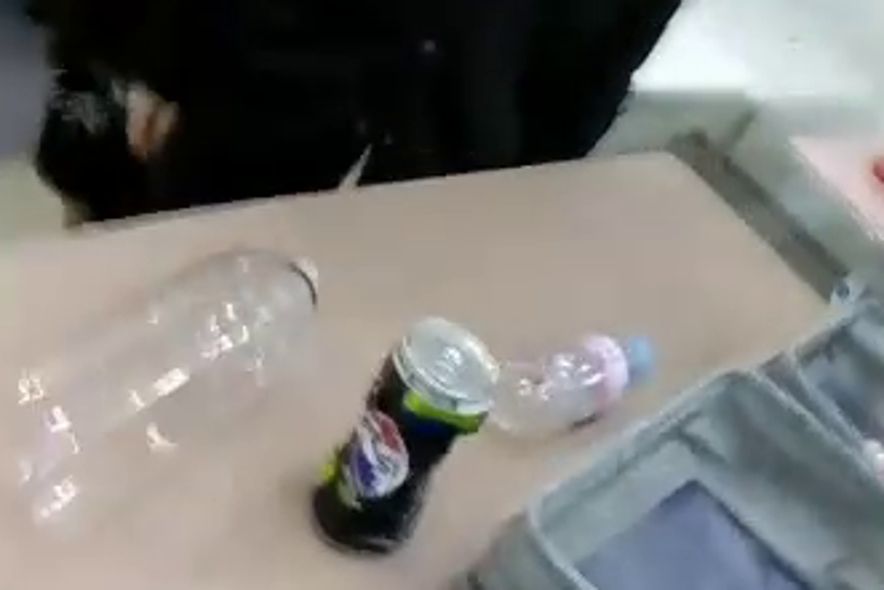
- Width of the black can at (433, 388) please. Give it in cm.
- 4.6 cm
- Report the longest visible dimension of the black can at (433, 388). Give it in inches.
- 5.3 in
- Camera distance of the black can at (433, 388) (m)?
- 0.454 m
